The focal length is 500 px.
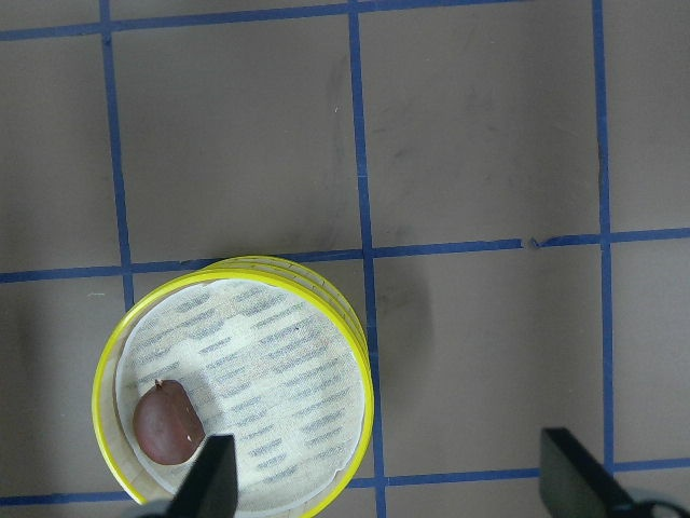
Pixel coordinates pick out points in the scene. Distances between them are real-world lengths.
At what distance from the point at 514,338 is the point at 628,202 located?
177mm

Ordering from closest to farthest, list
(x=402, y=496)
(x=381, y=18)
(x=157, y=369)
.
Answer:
(x=157, y=369) → (x=381, y=18) → (x=402, y=496)

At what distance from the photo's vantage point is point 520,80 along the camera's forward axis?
489 mm

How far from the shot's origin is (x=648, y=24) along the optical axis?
1.587 ft

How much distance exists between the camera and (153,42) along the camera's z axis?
49.1cm

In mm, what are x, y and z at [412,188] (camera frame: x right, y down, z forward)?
(61, -67, 499)

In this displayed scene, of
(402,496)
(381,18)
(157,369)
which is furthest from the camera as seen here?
(402,496)

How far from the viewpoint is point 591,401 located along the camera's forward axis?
20.26 inches

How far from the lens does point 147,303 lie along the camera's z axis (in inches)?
15.39

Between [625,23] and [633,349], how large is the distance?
325mm

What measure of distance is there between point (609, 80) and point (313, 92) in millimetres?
292

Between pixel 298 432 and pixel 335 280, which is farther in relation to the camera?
pixel 335 280

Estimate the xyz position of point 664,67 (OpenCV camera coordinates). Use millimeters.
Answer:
(308, -185, 487)

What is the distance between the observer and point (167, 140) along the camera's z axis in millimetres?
498

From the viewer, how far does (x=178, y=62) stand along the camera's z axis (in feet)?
1.613

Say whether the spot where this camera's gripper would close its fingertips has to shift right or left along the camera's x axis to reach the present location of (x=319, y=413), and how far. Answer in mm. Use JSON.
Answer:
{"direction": "left", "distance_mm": 38}

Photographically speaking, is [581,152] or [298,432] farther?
[581,152]

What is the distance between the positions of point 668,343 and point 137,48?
24.14 inches

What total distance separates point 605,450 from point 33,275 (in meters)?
0.619

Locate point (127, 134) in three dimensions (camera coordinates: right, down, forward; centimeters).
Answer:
(-22.4, -12.1, 49.8)

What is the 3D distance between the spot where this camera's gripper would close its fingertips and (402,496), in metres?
0.416

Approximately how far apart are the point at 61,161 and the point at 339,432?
0.381m

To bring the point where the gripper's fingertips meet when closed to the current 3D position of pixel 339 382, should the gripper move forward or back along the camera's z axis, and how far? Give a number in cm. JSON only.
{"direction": "forward", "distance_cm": 26.6}

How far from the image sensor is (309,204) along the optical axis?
19.74 inches

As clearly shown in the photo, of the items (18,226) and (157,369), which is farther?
(18,226)

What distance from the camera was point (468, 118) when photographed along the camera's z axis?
493 millimetres

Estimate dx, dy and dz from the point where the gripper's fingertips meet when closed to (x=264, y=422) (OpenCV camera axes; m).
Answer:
(-0.086, 0.085, 0.273)
